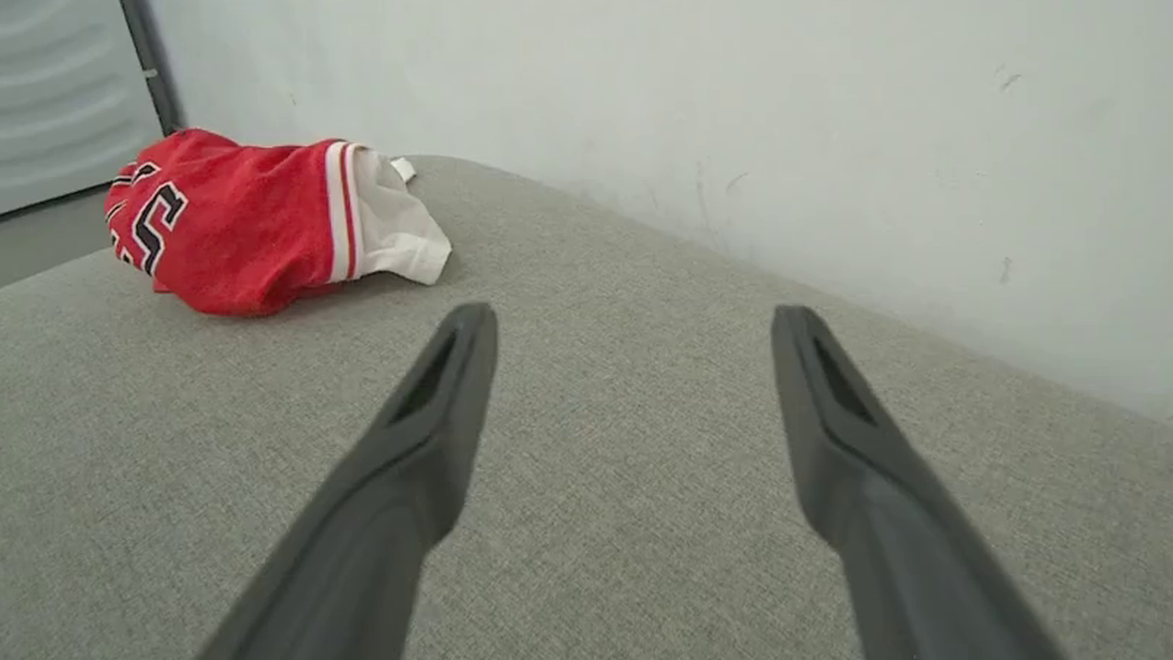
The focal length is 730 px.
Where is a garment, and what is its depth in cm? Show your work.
Position in the image: (246, 223)
Edge pixels: (271, 313), (283, 145)
Size in pixels = √((283 - 271)² + (313 - 145)²) = 168 px
True size ≈ 10.0 cm
Distance from the camera = focal length × true size / size in pixels = 730 × 10.0 / 168 = 43.5 cm
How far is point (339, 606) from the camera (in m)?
0.07
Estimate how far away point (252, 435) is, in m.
0.32
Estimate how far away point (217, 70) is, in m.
1.42
